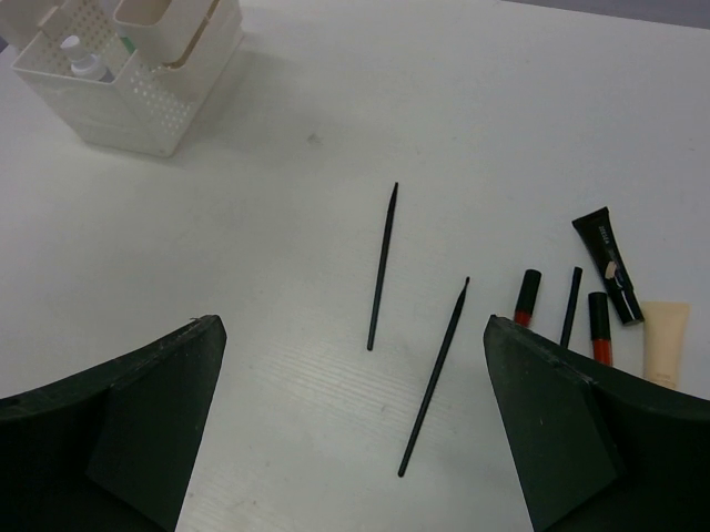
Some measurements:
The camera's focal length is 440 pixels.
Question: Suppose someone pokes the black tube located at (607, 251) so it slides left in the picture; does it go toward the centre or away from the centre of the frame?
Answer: toward the centre

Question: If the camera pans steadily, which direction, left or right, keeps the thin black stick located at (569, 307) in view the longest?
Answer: right

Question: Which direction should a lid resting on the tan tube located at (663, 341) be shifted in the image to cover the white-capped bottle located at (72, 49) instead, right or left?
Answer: left

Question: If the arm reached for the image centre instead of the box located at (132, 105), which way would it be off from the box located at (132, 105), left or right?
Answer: right

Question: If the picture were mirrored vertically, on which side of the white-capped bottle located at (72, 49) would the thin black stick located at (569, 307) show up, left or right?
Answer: right

